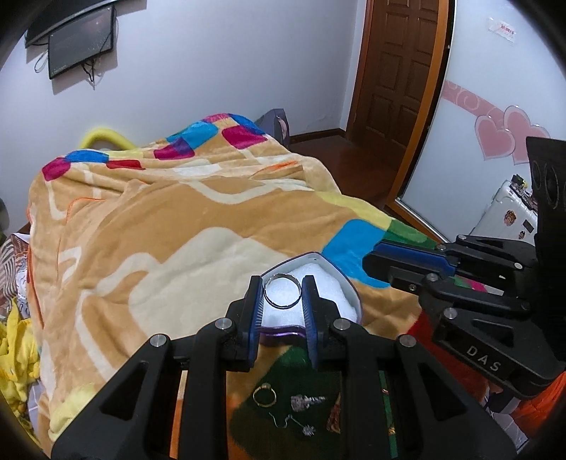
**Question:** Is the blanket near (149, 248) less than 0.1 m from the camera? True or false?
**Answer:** false

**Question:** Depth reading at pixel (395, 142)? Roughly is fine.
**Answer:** Maybe 1.60 m.

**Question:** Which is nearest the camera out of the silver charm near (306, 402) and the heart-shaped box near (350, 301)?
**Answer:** That would be the silver charm.

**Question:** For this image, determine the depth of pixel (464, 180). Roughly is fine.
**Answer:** About 0.78 m.

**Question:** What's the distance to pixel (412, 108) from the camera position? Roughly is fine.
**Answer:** Roughly 1.31 m from the viewpoint.

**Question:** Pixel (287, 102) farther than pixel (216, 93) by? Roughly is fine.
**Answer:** Depth difference is 0.36 m.

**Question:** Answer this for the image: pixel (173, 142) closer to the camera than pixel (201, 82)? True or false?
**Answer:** true

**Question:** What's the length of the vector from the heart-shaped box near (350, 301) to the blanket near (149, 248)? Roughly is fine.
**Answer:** Straight line: 0.23 m.

